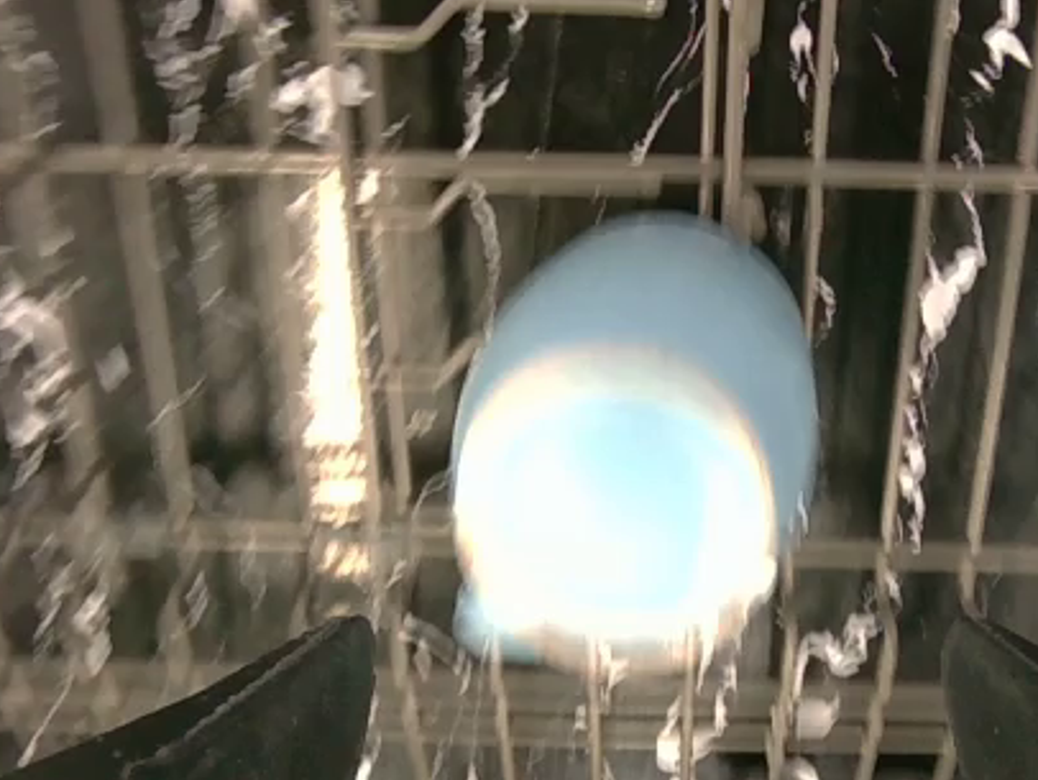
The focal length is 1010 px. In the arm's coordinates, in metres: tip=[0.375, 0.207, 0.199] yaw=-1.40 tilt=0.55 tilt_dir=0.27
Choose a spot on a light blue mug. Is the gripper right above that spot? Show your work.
Light blue mug: pixel (637, 405)
Spot straight below the gripper: (668, 562)
Error right in the picture ≈ -0.004 m
Error up in the picture ≈ 0.029 m
Picture right, in the arm's axes = (cos(yaw), sin(yaw)) = (cos(-1.40), sin(-1.40)) = (0.170, -0.985)
Picture up, in the arm's axes = (-sin(yaw), cos(yaw)) = (0.985, 0.170)
Move = error right * picture right + error up * picture up = -0.004 * (0.170, -0.985) + 0.029 * (0.985, 0.170) = (0.028, 0.009) m
Target = tip + move = (0.375, 0.207) + (0.028, 0.009) = (0.403, 0.216) m
Distance to move = sqrt(0.028^2 + 0.009^2) = 0.029 m
Lined up (within 0.02 m)? 0.029 >= 0.02, so no
